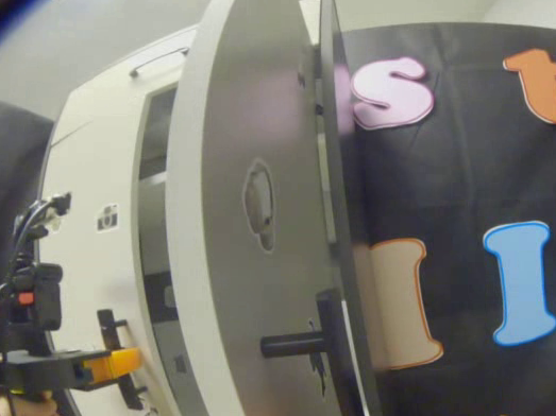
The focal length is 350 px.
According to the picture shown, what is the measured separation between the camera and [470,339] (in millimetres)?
523

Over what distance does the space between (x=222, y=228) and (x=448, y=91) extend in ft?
2.344

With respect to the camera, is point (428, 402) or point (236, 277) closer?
point (236, 277)

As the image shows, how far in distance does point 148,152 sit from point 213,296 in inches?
25.88

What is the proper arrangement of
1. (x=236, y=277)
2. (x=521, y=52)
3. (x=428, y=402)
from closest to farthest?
(x=236, y=277), (x=428, y=402), (x=521, y=52)

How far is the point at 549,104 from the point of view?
570 millimetres

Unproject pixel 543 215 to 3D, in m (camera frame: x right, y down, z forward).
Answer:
(0.513, -0.007, 0.526)

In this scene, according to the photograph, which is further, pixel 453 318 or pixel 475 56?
pixel 475 56

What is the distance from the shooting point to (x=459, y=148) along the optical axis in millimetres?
613

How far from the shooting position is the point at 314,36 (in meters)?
0.387

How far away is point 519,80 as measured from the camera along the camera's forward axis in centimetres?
61.0

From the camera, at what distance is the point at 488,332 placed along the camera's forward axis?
514 millimetres

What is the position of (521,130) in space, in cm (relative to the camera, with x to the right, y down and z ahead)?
(48.3, -22.3, 58.1)

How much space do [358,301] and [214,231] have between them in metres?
0.215

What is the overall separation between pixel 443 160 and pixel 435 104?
0.154 metres

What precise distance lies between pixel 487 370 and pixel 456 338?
10.9 centimetres

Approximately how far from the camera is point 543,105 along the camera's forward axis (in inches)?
22.60

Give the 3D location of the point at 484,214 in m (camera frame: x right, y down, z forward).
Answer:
(0.389, 0.002, 0.568)

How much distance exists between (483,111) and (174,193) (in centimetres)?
71.7

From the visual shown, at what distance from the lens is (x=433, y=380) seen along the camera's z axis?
52.8cm

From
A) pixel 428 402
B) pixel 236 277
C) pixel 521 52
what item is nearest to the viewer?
pixel 236 277

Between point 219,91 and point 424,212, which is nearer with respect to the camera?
point 219,91

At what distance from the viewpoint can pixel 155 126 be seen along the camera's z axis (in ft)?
1.868
